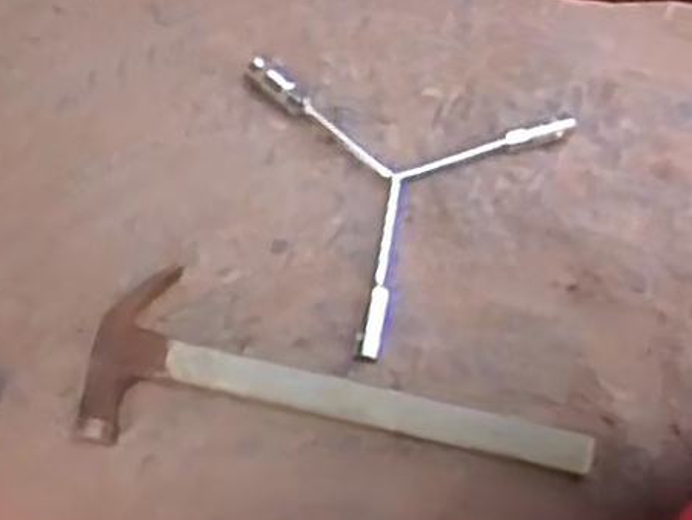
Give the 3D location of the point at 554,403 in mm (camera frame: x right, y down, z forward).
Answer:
(137, 96, 772)

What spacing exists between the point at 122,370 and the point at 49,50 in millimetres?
260

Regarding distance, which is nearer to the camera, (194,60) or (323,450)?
(323,450)

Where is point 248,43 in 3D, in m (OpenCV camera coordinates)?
(-0.073, -0.160, 0.833)

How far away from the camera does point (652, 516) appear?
2.425ft

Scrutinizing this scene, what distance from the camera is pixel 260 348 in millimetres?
750

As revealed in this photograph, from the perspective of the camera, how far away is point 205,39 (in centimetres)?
83.5

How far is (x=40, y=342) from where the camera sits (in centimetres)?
74.1

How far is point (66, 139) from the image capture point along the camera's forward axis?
81.1 centimetres

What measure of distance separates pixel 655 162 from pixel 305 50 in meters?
0.264

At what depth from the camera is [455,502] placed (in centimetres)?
72.6

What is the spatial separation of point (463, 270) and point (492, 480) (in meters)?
0.149

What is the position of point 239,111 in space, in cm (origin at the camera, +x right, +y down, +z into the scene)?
(-7.8, -10.9, 82.2)

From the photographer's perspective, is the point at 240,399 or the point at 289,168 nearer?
the point at 240,399

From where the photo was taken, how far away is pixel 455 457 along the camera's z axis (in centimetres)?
74.0

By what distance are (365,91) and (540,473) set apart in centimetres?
29.8

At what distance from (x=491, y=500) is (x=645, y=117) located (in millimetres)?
327

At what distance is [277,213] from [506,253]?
0.163 m

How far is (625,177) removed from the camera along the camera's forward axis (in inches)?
32.65

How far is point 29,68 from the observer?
81.8 centimetres
